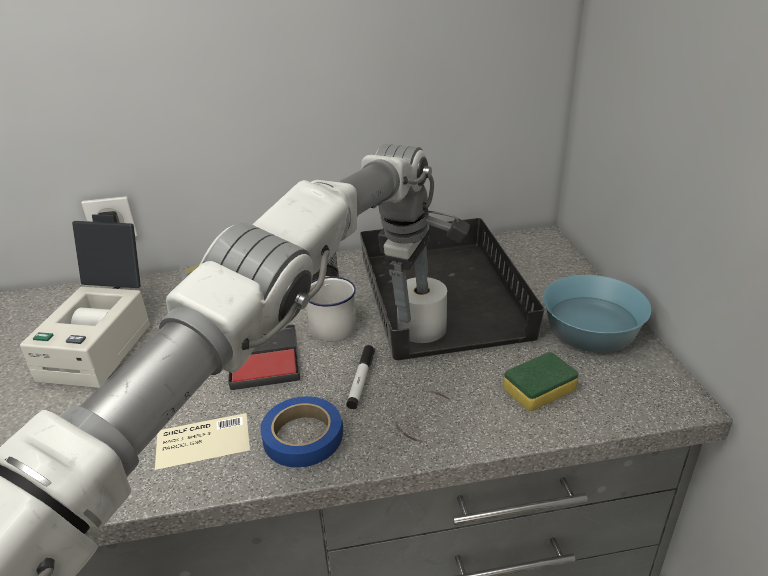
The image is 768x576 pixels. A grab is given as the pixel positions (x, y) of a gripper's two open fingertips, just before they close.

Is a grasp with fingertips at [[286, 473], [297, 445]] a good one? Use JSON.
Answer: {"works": true}

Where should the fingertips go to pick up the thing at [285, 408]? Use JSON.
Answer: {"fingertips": [[320, 431], [349, 425]]}

